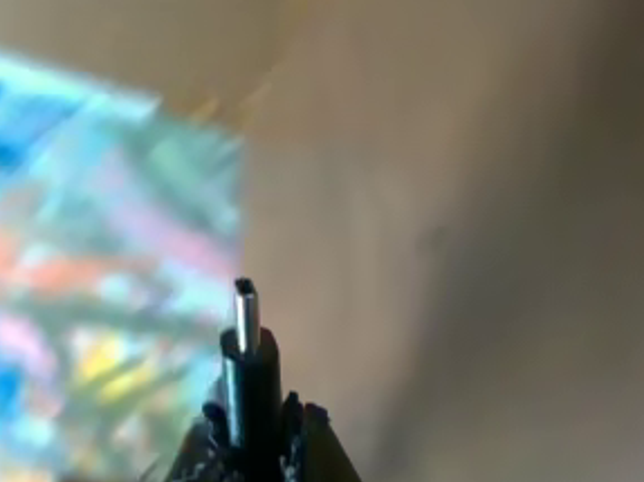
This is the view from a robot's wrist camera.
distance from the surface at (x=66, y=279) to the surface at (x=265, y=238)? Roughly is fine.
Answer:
It comes to 552 millimetres.
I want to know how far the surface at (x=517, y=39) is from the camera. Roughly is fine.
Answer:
Roughly 368 millimetres.
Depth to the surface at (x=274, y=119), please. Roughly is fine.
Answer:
Depth: 738 millimetres.
